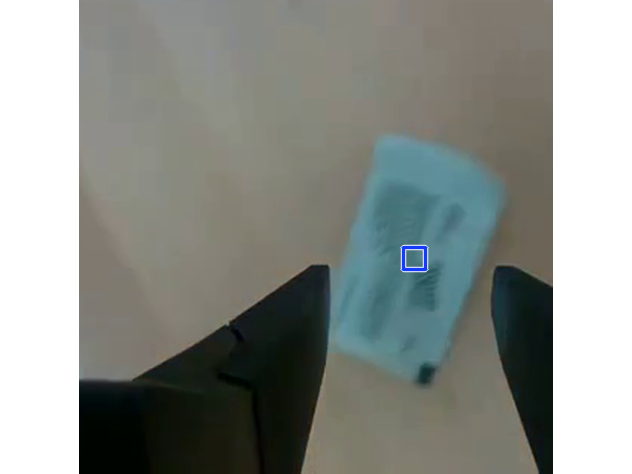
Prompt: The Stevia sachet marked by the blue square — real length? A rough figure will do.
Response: It's about 63 millimetres long.

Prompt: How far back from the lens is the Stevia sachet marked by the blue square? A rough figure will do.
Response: The Stevia sachet marked by the blue square sits about 131 millimetres away.

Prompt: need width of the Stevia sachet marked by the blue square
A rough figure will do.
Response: Something like 35 millimetres.

